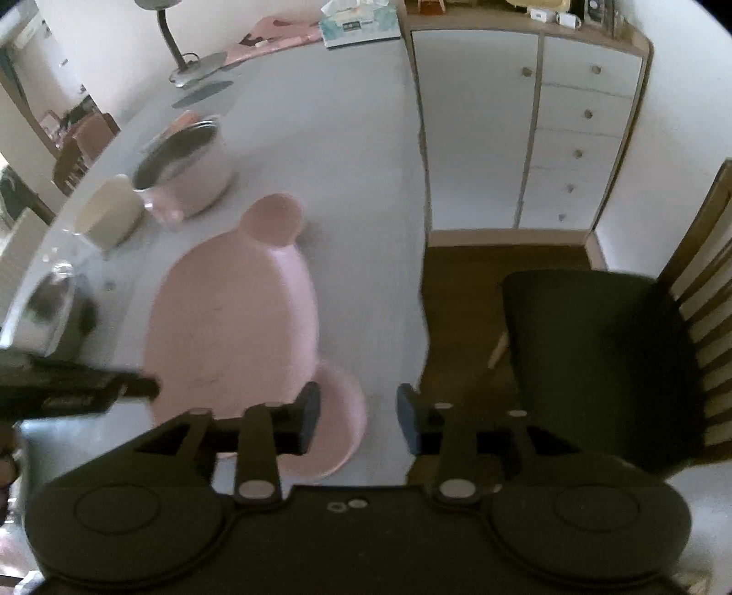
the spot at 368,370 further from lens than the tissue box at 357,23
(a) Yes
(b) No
(b)

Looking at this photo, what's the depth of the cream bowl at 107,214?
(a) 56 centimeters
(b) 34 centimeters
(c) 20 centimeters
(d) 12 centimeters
(b)

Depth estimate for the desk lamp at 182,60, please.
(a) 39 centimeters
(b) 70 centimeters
(b)

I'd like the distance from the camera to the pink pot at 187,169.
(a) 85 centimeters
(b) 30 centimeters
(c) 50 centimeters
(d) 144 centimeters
(b)

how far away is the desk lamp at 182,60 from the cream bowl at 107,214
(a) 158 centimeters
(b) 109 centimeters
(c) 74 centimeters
(c)

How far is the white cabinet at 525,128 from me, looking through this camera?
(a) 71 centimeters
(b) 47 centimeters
(a)

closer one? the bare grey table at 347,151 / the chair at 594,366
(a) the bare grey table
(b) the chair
(a)

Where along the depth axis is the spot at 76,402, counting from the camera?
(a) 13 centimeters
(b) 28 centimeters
(a)

